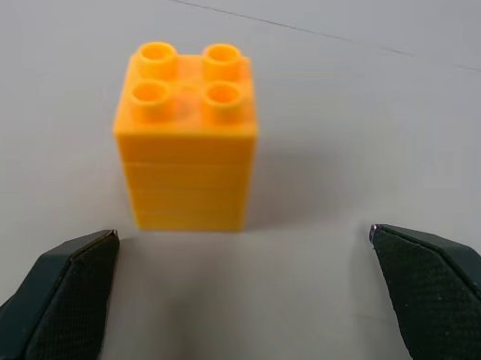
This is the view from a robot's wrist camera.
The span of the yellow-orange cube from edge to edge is 3.0cm.
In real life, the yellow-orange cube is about 4.7cm long.
